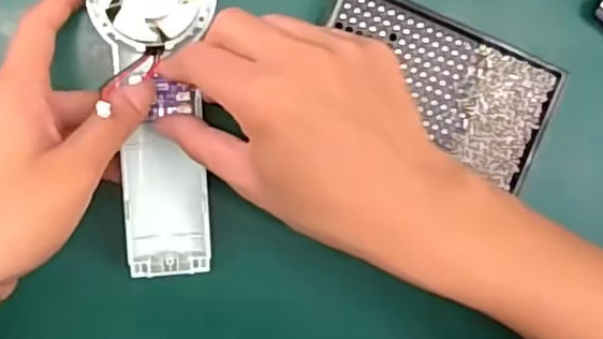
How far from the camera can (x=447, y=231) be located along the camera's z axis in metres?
0.29

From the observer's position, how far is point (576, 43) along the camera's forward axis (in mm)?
409

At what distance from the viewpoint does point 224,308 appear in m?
0.39

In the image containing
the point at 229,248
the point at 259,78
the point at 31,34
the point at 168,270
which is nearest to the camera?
the point at 259,78

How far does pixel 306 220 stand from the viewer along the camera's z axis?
0.29 m

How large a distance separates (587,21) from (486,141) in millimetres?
97

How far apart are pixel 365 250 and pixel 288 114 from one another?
69mm

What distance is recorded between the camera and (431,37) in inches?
14.61

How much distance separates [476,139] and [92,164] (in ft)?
0.69

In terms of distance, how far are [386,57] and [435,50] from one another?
0.09 meters

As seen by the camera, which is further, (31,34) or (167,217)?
(167,217)

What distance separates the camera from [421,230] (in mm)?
289

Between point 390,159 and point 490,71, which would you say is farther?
point 490,71

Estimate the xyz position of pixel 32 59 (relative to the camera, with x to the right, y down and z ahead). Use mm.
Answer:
(-122, -50, 289)

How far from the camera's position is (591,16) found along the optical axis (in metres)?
0.40

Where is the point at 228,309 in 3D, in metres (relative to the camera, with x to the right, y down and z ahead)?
(-0.043, 0.082, 0.391)

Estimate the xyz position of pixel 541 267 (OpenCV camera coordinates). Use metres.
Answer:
(0.105, 0.043, 0.307)

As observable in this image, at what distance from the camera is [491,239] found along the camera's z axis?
295mm

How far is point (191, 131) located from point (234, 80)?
0.188 ft

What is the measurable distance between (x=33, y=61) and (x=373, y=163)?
6.21 inches

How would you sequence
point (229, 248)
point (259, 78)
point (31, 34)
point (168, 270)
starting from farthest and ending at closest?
point (229, 248), point (168, 270), point (31, 34), point (259, 78)

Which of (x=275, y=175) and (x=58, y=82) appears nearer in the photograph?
(x=275, y=175)

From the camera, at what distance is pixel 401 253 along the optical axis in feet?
0.95
